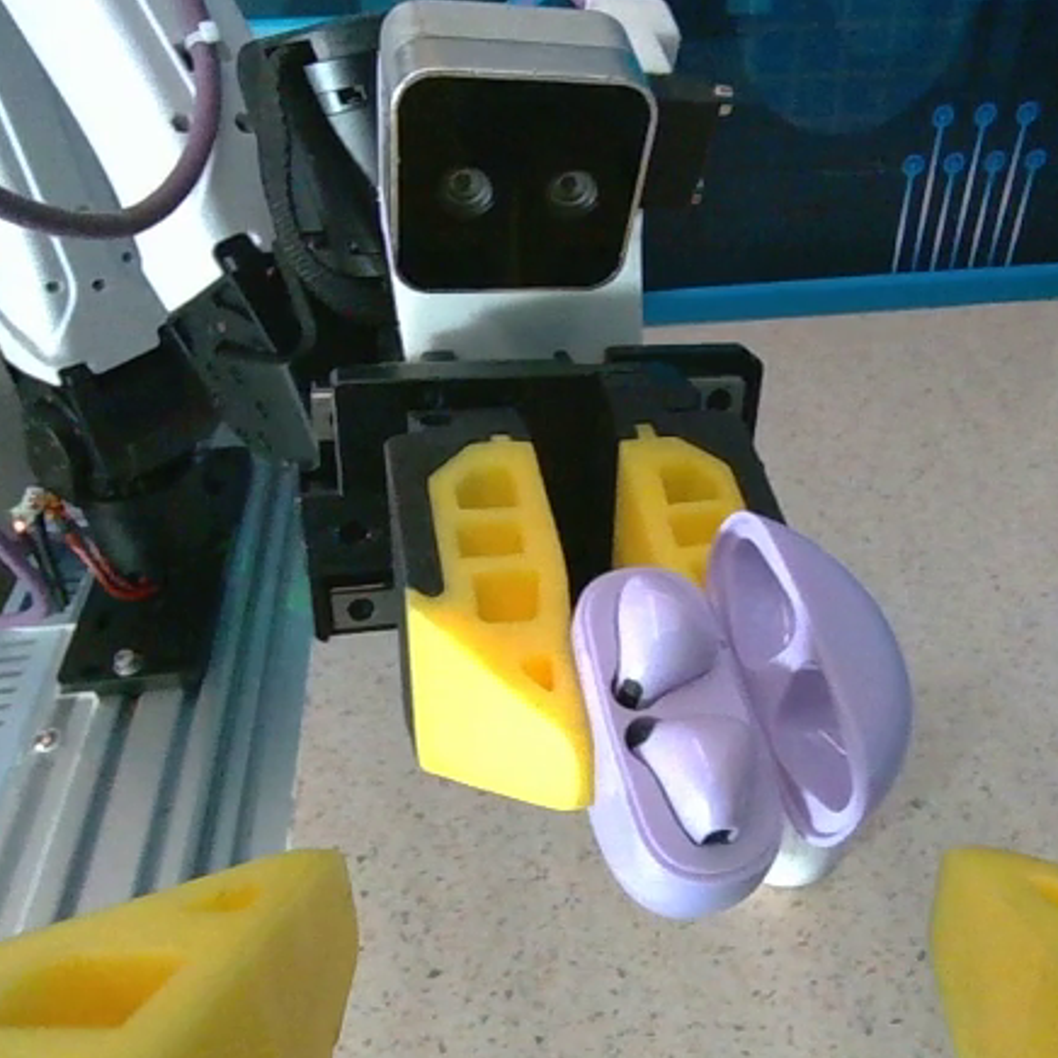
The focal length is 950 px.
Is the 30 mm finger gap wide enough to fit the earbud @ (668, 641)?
Yes.
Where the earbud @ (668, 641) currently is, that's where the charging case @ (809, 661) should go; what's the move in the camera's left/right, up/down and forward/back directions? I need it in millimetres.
18 mm to the left, 2 mm up, 6 mm forward.
